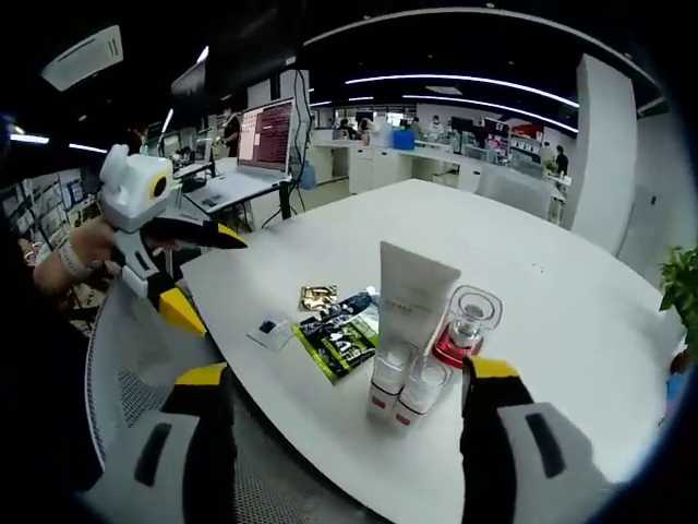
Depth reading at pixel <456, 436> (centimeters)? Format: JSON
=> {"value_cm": 17.8}
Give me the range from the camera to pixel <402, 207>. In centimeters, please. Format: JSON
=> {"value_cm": 75.4}
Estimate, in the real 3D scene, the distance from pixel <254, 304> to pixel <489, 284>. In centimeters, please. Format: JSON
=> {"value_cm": 45.1}
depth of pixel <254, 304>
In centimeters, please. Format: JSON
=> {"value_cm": 37.6}
